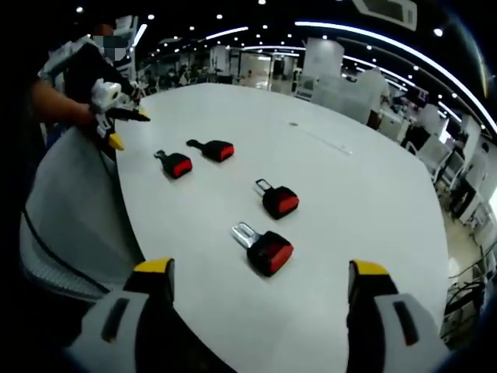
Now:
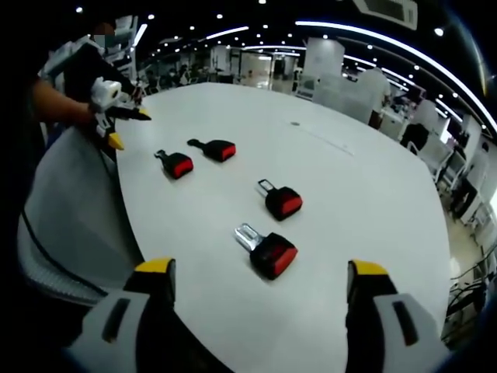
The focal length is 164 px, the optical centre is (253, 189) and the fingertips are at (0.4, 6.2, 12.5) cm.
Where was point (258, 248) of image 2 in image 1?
[255, 246]
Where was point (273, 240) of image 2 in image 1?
[270, 238]
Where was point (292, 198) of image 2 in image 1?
[289, 197]
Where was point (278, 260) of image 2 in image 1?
[274, 257]
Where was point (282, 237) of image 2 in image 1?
[278, 235]
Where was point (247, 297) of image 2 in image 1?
[244, 294]
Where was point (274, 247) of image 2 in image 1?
[271, 245]
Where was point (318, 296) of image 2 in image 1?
[315, 294]
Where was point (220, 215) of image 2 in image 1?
[218, 214]
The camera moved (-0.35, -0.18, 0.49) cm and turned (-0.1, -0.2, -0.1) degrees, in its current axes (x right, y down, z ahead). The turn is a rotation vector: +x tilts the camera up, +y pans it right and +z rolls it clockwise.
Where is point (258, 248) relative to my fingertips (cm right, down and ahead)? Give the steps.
In image 1: (255, 246)
Lens distortion: small
With the camera's turn undone = (255, 246) rotated by (0.1, 0.2, 0.1) degrees = (255, 246)
Parallax in x = 255 - 258 = -3 px, too small to triangulate
Estimated depth ~ 19.7 cm
Right of the camera ~ 0.6 cm
Down from the camera ~ 7.4 cm
Offset = (right, down, depth) - fingertips = (0.6, 7.4, 19.7) - (0.4, 6.2, 12.5) = (0.2, 1.2, 7.2) cm
If I closed now, would that point be between the fingertips? no
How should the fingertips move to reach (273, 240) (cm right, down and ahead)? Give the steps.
In image 1: (270, 238)
Lens distortion: small
With the camera's turn undone = (270, 238) rotated by (0.1, 0.2, 0.1) degrees = (270, 238)
Parallax in x = 270 - 273 = -3 px, too small to triangulate
Estimated depth ~ 20.3 cm
Right of the camera ~ 2.6 cm
Down from the camera ~ 6.5 cm
Offset = (right, down, depth) - fingertips = (2.6, 6.5, 20.3) - (0.4, 6.2, 12.5) = (2.2, 0.3, 7.8) cm
If I closed now, would that point be between the fingertips? no
